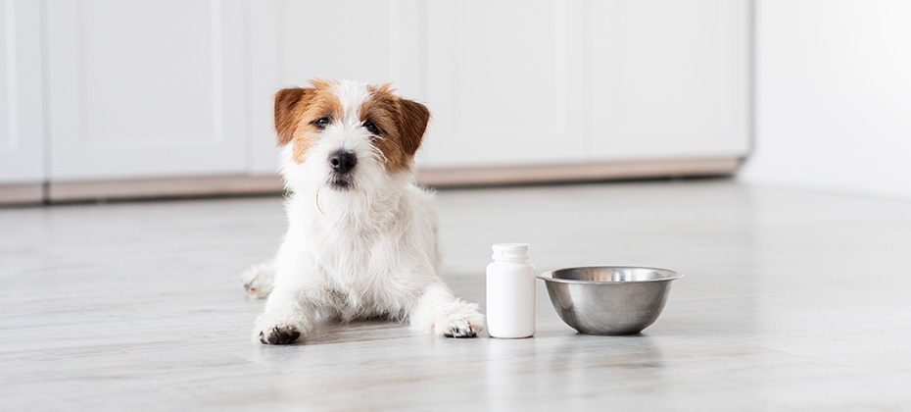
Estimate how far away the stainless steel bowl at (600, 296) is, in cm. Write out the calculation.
Endpoints: (536, 277), (680, 277)
True size ~ 16.5 cm
Size in pixels = 680 - 536 = 144 px
Focal length ~ 1750 px
Distance from the camera = focal length * true size / size in pixels = 1750 * 16.5 / 144 = 200.5 cm
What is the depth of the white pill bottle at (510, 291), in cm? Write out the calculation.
Endpoints: (510, 243), (510, 338)
True size ~ 11.0 cm
Size in pixels = 338 - 243 = 95 px
Distance from the camera = focal length * true size / size in pixels = 1750 * 11.0 / 95 = 202.6 cm
